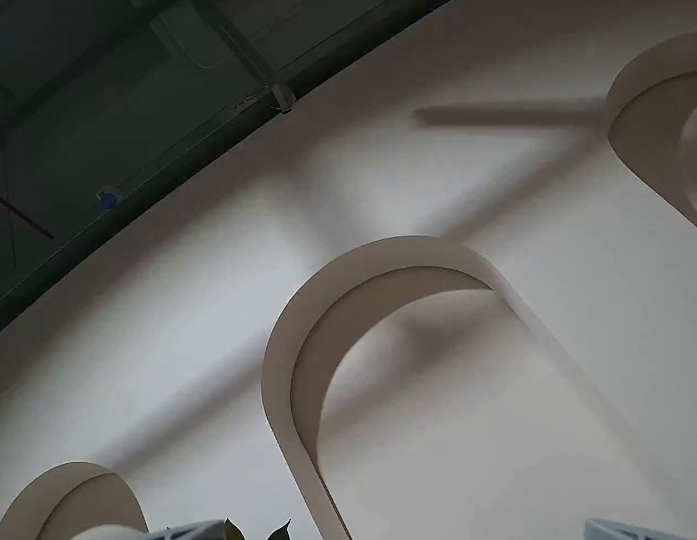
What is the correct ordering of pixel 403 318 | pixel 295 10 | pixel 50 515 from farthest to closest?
pixel 295 10
pixel 50 515
pixel 403 318

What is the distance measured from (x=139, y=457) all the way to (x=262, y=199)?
985mm

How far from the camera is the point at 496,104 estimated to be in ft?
6.130

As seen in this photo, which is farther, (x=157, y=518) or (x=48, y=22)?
(x=48, y=22)

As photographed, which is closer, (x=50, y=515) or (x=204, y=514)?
(x=204, y=514)

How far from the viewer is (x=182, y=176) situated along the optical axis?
2.274m

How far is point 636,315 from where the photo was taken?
130.3 centimetres

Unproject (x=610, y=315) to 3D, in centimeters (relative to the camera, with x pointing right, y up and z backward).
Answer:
(67.3, -9.9, -133.1)

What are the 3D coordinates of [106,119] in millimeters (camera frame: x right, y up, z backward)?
(-1711, 1085, -4014)

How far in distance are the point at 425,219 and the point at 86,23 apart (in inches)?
123.31

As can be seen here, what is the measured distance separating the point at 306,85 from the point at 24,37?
243.3 cm

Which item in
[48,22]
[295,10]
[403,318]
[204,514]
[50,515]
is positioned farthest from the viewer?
[295,10]

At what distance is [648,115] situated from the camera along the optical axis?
183.3cm

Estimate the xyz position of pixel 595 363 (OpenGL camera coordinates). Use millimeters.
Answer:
(617, -218, -1281)

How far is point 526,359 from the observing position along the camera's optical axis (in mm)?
1533

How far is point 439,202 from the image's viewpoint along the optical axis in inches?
68.46

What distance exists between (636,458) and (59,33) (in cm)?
408.8

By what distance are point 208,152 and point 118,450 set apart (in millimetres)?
1199

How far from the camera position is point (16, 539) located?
1.805 meters

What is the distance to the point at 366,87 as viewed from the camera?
7.089 ft

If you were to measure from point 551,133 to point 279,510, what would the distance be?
1398 millimetres

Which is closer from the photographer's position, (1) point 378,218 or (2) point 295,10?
(1) point 378,218

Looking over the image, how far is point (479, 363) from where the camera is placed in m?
1.585
